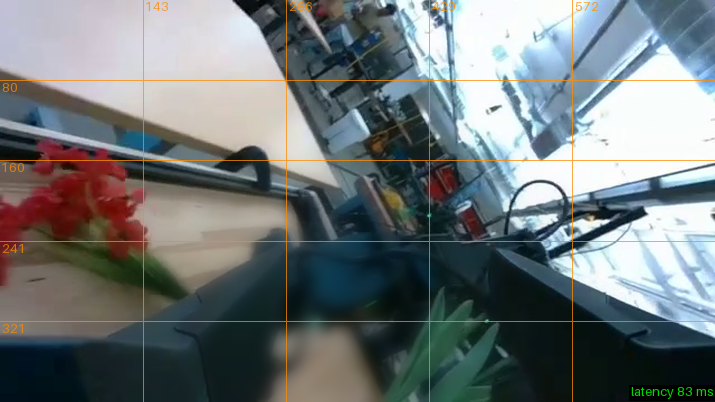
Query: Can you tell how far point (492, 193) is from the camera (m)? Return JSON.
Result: {"value_m": 5.13}
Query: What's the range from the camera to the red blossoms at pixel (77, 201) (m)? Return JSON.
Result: {"value_m": 0.32}
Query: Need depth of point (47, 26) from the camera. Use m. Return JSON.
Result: {"value_m": 0.43}
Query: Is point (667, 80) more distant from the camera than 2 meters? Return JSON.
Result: {"value": true}
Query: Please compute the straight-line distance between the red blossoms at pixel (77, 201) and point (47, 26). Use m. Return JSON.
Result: {"value_m": 0.27}
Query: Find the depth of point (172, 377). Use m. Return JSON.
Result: {"value_m": 0.05}
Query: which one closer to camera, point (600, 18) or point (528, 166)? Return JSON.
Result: {"value": "point (600, 18)"}
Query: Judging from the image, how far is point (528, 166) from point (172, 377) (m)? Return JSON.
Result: {"value_m": 5.50}
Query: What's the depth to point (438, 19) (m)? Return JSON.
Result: {"value_m": 5.22}
